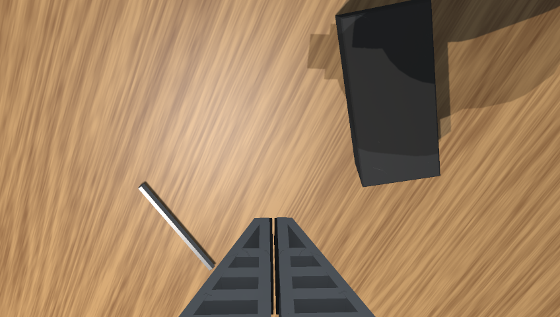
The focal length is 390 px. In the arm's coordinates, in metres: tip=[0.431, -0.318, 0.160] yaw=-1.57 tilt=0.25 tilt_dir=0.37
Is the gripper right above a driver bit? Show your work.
Driver bit: at (175, 226)
Spot straight below the gripper: (289, 110)
Gap right in the picture: about -0.082 m
Gap up in the picture: about -0.089 m
Picture right, in the arm's axes = (cos(yaw), sin(yaw)) = (cos(-1.57), sin(-1.57)) = (0.001, -1.000)
Picture up, in the arm's axes = (-sin(yaw), cos(yaw)) = (1.000, 0.001)
Move = gap right * picture right + gap up * picture up = -0.082 * (0.001, -1.000) + (-0.089) * (1.000, 0.001) = (-0.089, 0.082) m
Goal = tip + move = (0.431, -0.318) + (-0.089, 0.082) = (0.342, -0.236) m
Distance to move = sqrt((-0.089)^2 + 0.082^2) = 0.121 m
Lined up (within 0.02 m)? 0.121 >= 0.02, so no
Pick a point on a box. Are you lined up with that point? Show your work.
Box: at (391, 91)
Spot straight below the gripper: (289, 110)
Gap right in the picture: about 0.055 m
Gap up in the picture: about 0.022 m
Picture right, in the arm's axes = (cos(yaw), sin(yaw)) = (cos(-1.57), sin(-1.57)) = (0.001, -1.000)
Picture up, in the arm's axes = (-sin(yaw), cos(yaw)) = (1.000, 0.001)
Move = gap right * picture right + gap up * picture up = 0.055 * (0.001, -1.000) + 0.022 * (1.000, 0.001) = (0.022, -0.055) m
Goal = tip + move = (0.431, -0.318) + (0.022, -0.055) = (0.453, -0.373) m
Distance to move = sqrt(0.022^2 + (-0.055)^2) = 0.059 m
Lined up (within 0.02 m)? 0.059 >= 0.02, so no
